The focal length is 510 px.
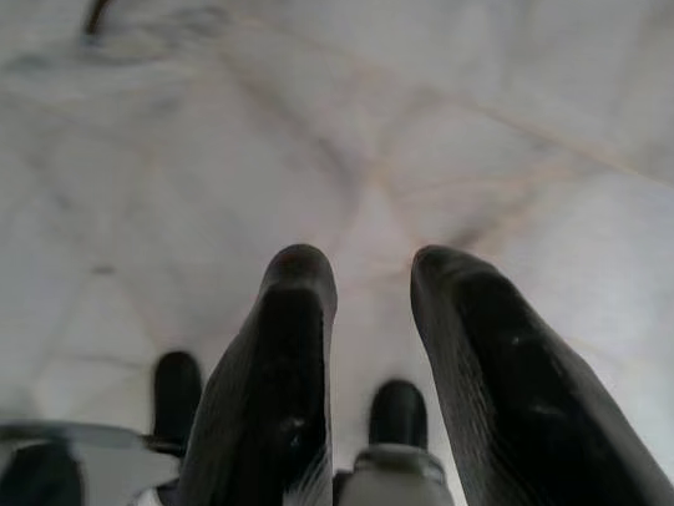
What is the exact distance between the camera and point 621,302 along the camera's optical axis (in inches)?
24.22

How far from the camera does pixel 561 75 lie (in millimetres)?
689

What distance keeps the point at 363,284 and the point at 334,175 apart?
0.157m

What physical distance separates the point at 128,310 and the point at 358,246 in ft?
1.129

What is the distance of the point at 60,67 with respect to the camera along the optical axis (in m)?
0.790

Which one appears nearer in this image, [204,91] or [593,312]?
[593,312]

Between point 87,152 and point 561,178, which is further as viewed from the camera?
point 87,152

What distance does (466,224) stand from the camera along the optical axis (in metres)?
0.651

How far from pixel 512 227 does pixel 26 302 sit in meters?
0.713

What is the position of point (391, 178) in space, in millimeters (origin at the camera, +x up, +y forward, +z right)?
(100, 676, 73)

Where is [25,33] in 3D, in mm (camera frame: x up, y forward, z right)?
(368, 806, -522)

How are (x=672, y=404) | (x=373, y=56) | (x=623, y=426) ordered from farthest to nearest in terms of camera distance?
1. (x=373, y=56)
2. (x=672, y=404)
3. (x=623, y=426)

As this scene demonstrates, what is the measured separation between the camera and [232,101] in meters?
0.753

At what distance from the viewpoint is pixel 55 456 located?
0.324 meters

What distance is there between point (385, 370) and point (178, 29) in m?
0.607

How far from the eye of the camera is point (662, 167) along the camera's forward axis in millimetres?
641

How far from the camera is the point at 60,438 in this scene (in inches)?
13.33

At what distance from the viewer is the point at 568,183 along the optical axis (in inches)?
25.37

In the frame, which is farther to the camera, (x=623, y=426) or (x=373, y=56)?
(x=373, y=56)

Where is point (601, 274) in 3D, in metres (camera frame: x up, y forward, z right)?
(-0.026, 0.623, 0.320)

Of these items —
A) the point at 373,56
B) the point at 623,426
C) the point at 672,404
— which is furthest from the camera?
the point at 373,56

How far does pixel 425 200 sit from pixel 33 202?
607 millimetres

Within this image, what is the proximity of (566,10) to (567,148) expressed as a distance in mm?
231
